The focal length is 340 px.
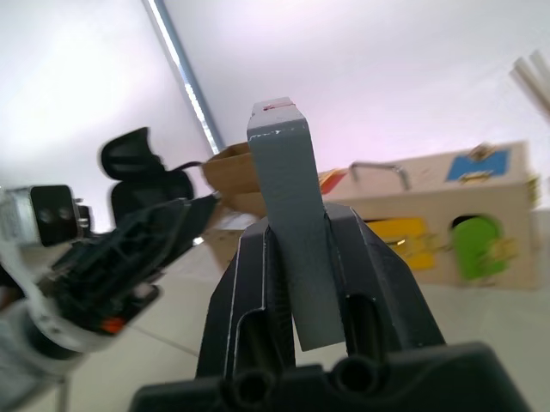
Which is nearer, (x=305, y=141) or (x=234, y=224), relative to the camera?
(x=305, y=141)

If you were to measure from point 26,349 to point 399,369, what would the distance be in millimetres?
247

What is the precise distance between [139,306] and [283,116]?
173mm

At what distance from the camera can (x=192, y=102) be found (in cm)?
101.8

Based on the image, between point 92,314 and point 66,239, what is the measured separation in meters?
0.048

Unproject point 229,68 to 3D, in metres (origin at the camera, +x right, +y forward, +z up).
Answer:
(-0.123, 0.901, 0.366)

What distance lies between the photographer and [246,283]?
0.071 meters

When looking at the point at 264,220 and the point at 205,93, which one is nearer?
the point at 264,220

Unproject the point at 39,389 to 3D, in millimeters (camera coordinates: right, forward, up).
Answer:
(-159, 222, -125)

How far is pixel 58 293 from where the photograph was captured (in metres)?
0.190

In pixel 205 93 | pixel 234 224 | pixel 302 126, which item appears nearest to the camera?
pixel 302 126

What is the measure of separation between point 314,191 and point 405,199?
34.3 cm

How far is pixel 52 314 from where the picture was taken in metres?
0.194

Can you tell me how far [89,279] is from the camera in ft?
0.612

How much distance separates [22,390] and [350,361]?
0.854ft

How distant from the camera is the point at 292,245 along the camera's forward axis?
90 mm

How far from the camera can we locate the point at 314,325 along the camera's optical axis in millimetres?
97

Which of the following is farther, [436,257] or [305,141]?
[436,257]

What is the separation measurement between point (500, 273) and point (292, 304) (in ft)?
1.251

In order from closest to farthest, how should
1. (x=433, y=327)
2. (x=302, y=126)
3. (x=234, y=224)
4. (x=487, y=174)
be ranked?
(x=433, y=327) < (x=302, y=126) < (x=487, y=174) < (x=234, y=224)

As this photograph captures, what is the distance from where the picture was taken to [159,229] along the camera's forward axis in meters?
0.185

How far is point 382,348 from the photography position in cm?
6.2

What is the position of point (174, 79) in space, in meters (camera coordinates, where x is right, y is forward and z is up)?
(-0.311, 1.022, 0.381)
